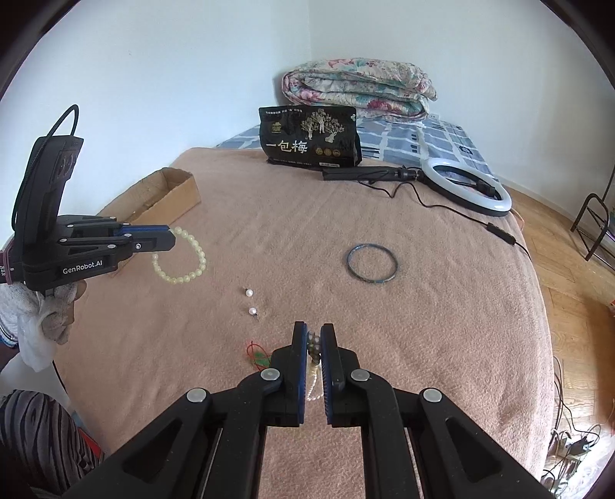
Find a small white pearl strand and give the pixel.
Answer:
(312, 380)

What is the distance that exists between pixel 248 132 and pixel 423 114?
0.79 metres

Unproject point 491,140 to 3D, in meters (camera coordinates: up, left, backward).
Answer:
(0.828, -1.184, -1.031)

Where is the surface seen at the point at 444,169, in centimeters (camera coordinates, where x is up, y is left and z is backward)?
(26.4, -36.6, -52.4)

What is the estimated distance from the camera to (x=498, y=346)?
8.29 inches

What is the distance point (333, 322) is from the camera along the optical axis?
25.6cm

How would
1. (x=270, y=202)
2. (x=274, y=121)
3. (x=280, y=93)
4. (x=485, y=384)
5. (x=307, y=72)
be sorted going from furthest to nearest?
1. (x=280, y=93)
2. (x=307, y=72)
3. (x=274, y=121)
4. (x=270, y=202)
5. (x=485, y=384)

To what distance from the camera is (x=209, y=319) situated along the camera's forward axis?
0.866 ft

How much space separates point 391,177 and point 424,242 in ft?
0.65

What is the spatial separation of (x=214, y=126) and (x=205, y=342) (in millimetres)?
836

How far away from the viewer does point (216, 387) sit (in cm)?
20.8

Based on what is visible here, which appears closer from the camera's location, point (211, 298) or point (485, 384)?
point (485, 384)

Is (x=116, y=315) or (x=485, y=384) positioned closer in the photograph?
(x=485, y=384)

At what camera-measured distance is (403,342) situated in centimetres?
23.5

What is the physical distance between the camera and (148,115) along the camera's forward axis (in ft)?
1.54

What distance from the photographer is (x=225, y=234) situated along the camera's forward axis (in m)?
0.37

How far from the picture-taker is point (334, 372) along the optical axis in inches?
3.01

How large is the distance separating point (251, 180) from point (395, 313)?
41.3 centimetres
